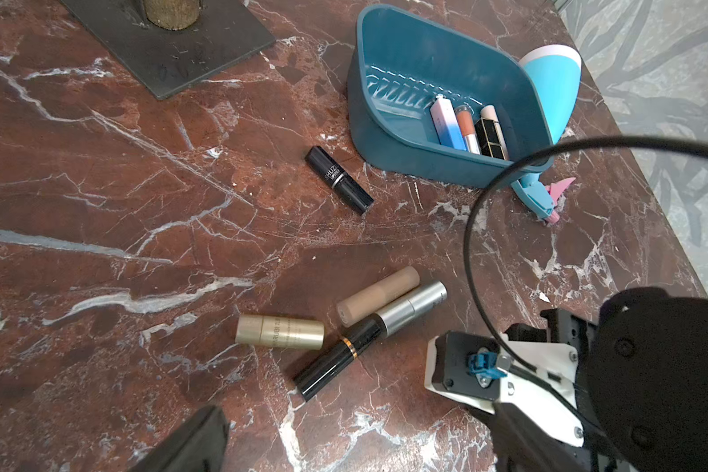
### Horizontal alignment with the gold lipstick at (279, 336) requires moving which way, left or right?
left

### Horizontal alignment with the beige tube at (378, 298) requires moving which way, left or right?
right

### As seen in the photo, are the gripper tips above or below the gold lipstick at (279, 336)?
below

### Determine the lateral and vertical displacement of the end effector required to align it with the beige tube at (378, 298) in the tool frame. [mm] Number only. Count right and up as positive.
19, -64

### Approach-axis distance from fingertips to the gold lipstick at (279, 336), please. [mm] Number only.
107

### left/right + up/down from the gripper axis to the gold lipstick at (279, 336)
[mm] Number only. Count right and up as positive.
-56, -65

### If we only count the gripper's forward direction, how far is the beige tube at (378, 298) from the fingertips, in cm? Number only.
15.2

